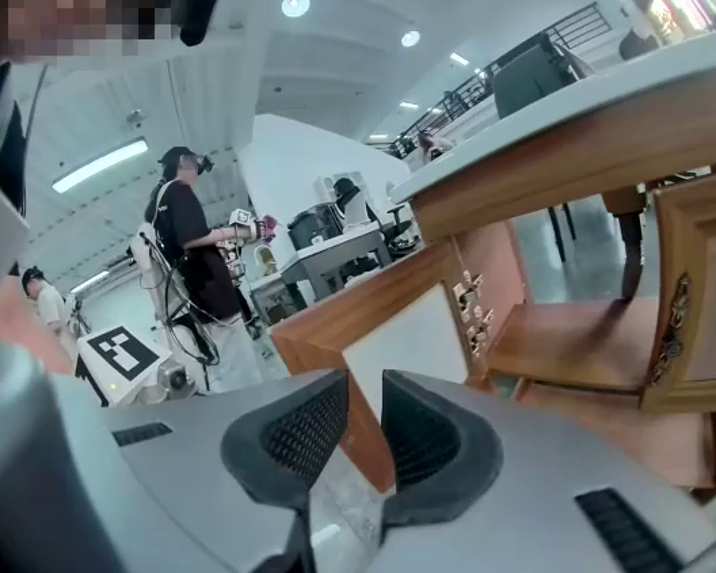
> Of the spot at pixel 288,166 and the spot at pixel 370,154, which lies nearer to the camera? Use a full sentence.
Comparing the spot at pixel 288,166 with the spot at pixel 370,154, the nearer to the camera is the spot at pixel 288,166.
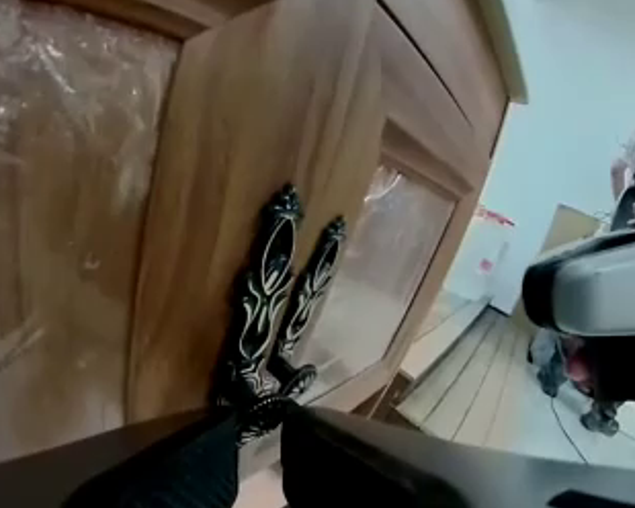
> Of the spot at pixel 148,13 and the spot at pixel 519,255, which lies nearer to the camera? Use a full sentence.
Comparing the spot at pixel 148,13 with the spot at pixel 519,255, the nearer to the camera is the spot at pixel 148,13.
